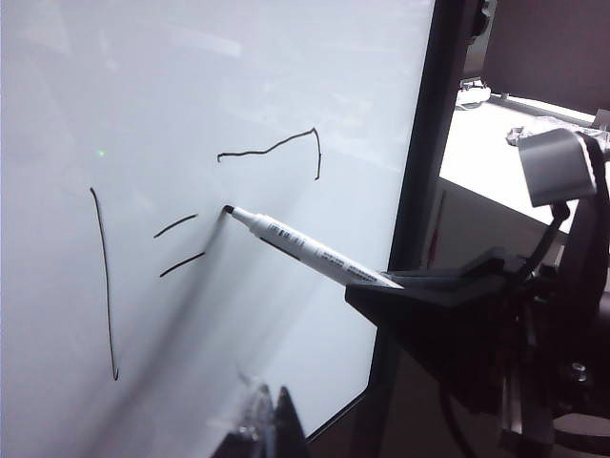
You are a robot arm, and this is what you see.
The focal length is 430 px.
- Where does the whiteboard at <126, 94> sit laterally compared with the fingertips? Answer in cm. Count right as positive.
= -7.9
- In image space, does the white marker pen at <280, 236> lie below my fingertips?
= no
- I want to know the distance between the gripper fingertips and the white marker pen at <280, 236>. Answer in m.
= 0.162
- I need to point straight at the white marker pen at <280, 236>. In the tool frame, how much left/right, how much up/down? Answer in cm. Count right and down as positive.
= -1.1, 4.6
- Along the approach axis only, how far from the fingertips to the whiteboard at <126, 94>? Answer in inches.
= 5.6
